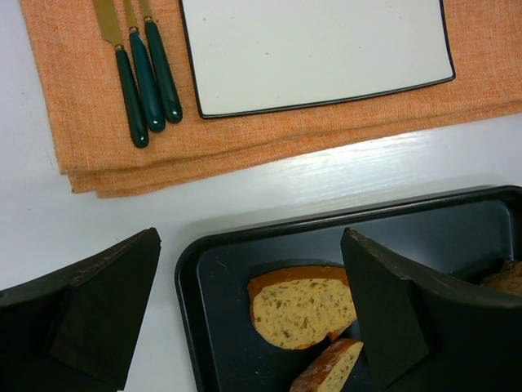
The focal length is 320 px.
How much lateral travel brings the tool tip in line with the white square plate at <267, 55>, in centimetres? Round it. 1 centimetre right
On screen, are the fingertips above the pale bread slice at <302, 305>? yes
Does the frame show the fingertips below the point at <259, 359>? no
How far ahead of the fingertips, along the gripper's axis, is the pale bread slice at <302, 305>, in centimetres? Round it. around 3 centimetres
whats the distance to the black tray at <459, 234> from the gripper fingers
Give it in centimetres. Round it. around 26 centimetres
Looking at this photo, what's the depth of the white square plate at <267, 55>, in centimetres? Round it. around 27 centimetres
